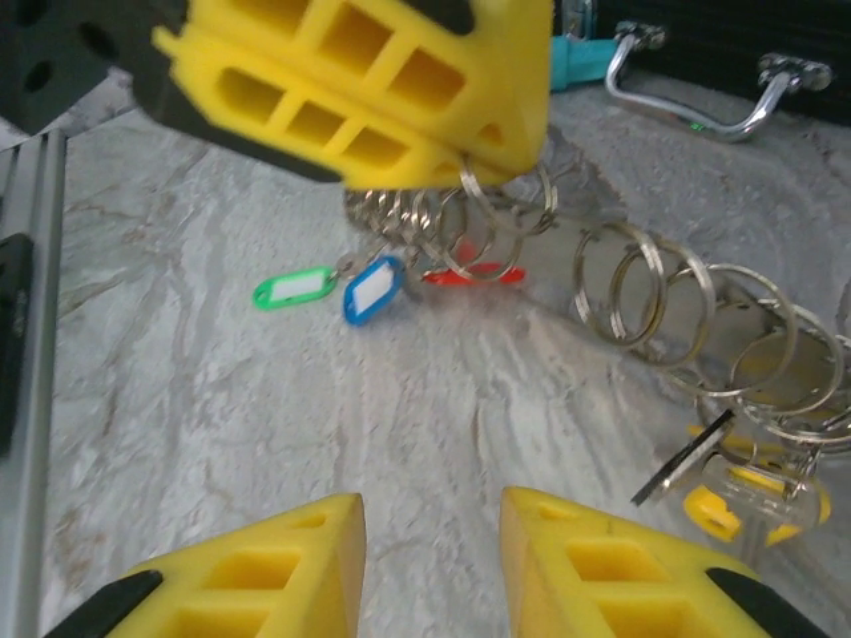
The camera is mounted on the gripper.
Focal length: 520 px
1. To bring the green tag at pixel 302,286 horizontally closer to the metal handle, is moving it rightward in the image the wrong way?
no
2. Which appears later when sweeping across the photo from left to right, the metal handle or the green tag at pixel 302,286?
the metal handle
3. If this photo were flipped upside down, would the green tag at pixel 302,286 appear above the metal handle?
yes
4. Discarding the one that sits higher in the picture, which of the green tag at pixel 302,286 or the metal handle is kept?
the green tag
